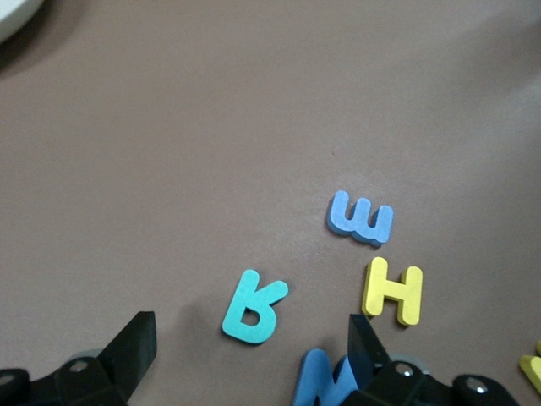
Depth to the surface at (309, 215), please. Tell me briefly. The depth is 7.7 in.
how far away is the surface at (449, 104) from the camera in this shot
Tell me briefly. The surface at (449, 104) sits about 9.3 in away.
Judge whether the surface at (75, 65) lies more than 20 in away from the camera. No
